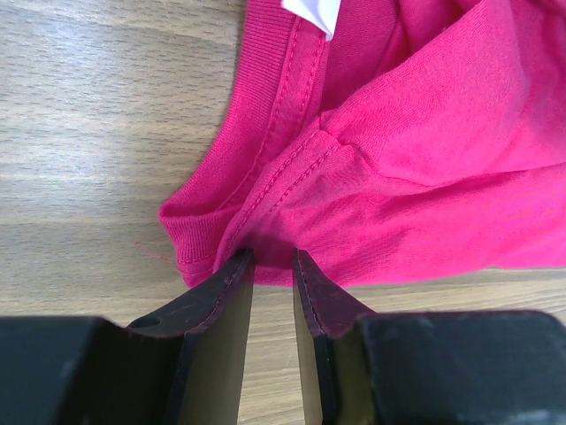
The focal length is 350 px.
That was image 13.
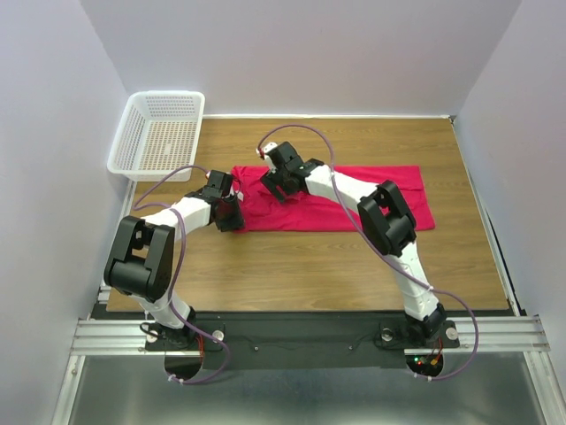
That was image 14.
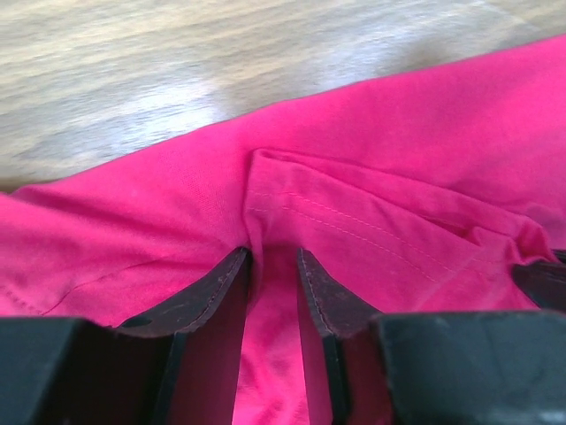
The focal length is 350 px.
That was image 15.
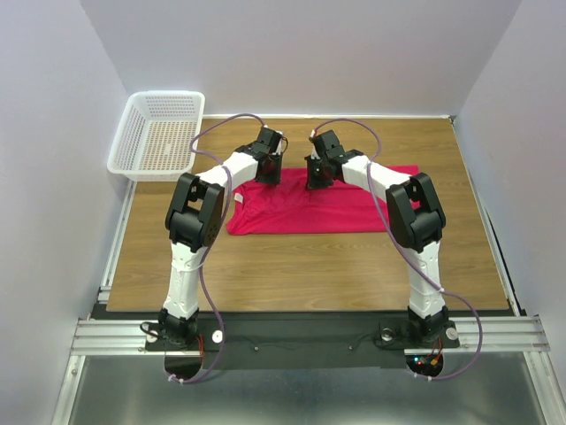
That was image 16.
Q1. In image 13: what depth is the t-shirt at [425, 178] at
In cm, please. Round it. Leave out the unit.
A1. 14

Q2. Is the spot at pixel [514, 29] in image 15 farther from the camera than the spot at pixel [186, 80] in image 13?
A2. Yes

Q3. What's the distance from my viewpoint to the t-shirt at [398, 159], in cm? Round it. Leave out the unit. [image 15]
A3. 14

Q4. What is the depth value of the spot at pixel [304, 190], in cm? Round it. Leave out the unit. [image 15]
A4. 14

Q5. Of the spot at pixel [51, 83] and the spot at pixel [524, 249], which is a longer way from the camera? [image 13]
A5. spot at pixel [524, 249]

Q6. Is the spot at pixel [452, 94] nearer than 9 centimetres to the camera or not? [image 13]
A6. No

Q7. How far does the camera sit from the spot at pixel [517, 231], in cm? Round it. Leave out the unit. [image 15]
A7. 15

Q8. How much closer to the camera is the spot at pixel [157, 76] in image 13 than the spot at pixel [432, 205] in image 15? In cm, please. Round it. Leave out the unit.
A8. 3

